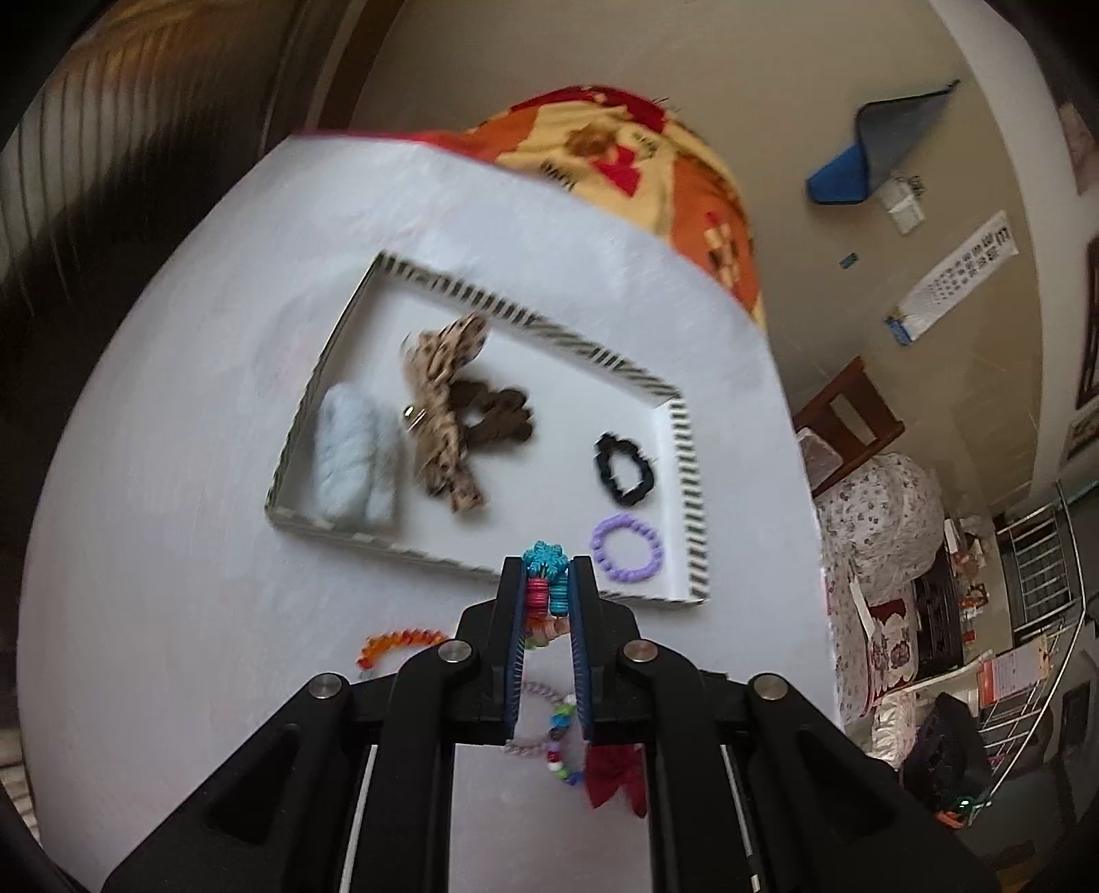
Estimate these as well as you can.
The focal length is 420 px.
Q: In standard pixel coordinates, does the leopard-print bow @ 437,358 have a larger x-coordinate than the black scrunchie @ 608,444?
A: no
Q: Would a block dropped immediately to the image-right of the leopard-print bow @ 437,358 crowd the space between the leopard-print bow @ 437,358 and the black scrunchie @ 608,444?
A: yes
